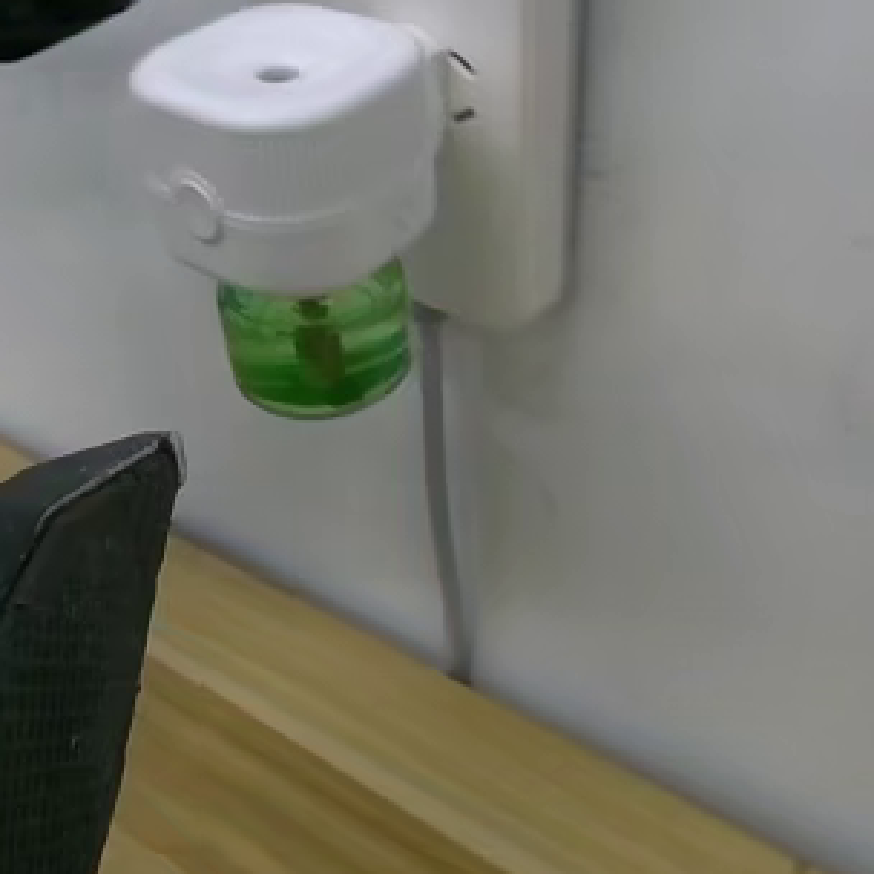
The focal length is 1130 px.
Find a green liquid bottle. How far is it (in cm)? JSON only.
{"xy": [326, 355], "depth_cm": 26.5}
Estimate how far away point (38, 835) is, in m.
0.071
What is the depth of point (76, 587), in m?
0.079
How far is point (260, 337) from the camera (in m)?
0.262
